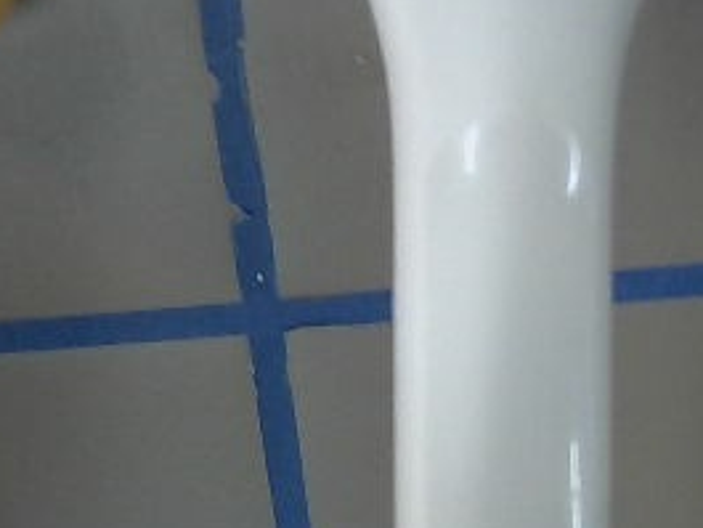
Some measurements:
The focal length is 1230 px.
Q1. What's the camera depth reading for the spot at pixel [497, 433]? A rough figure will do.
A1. About 13cm.

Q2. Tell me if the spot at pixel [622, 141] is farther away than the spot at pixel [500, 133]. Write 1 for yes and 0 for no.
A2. 1

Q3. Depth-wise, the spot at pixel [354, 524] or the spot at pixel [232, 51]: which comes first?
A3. The spot at pixel [232, 51].

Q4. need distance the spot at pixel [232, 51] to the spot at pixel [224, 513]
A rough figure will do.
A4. About 13cm.

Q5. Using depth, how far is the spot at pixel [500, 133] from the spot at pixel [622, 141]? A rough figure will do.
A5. About 18cm.

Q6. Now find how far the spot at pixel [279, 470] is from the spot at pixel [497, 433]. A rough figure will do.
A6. About 22cm.

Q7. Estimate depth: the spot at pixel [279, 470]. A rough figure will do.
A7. About 34cm.

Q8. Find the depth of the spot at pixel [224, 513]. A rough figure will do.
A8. About 35cm.

